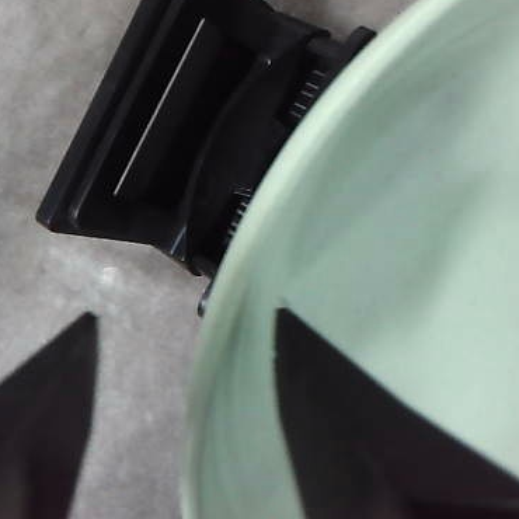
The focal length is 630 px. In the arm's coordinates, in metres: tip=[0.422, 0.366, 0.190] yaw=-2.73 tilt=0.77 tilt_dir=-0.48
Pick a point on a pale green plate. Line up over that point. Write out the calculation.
Pale green plate: at (434, 218)
Where the gripper would land: (376, 323)
Offset right in the image ≈ 0.041 m
Offset up in the image ≈ 0.025 m
Image right, in the arm's axes = (cos(yaw), sin(yaw)) = (cos(-2.73), sin(-2.73)) = (-0.916, -0.400)
Image up, in the arm's axes = (-sin(yaw), cos(yaw)) = (0.400, -0.916)
Move = offset right * image right + offset up * image up = 0.041 * (-0.916, -0.400) + 0.025 * (0.400, -0.916) = (-0.028, -0.039) m
New position = tip + move = (0.422, 0.366) + (-0.028, -0.039) = (0.394, 0.327) m
Length of the move = sqrt((-0.028)^2 + (-0.039)^2) = 0.048 m
Already lined up (within 0.02 m)? 0.048 >= 0.02, so no
